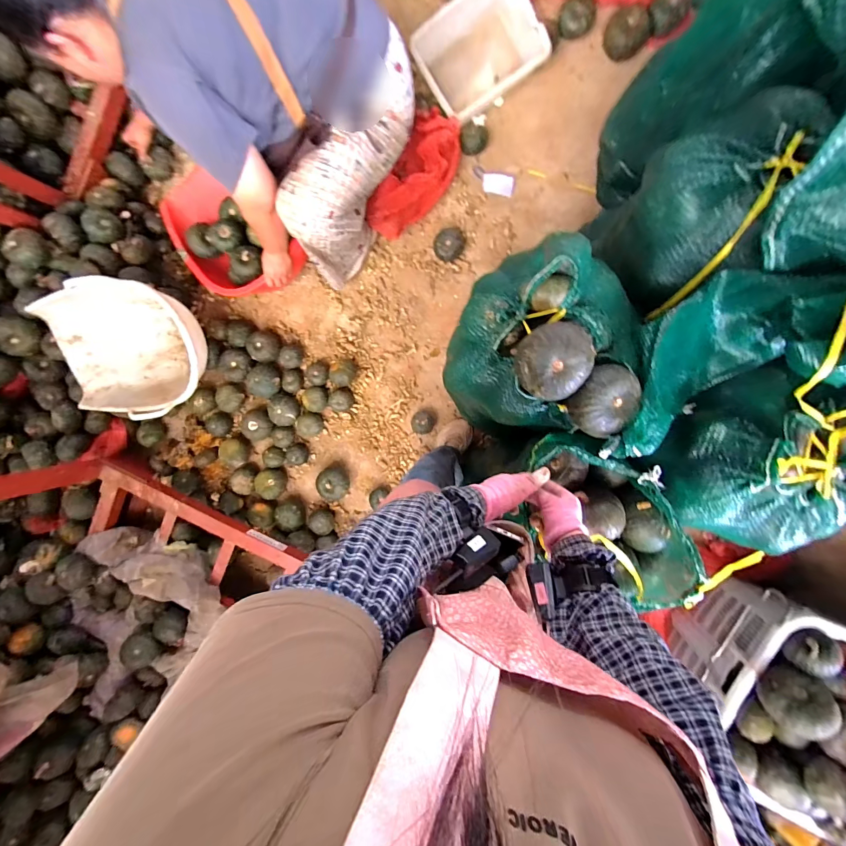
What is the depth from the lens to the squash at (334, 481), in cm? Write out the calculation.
Edges: (333, 464), (333, 503)
Actual size across the line of sight ~ 13.7 cm
Size in the image = 503 - 464 = 39 px
Focal length ~ 360 px
Distance = focal length * actual size / size in the image = 360 * 13.7 / 39 = 126.5 cm
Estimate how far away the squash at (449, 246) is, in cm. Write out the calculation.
Edges: (449, 226), (449, 262)
Actual size across the line of sight ~ 11.4 cm
Size in the image = 262 - 226 = 36 px
Distance = focal length * actual size / size in the image = 360 * 11.4 / 36 = 114.0 cm
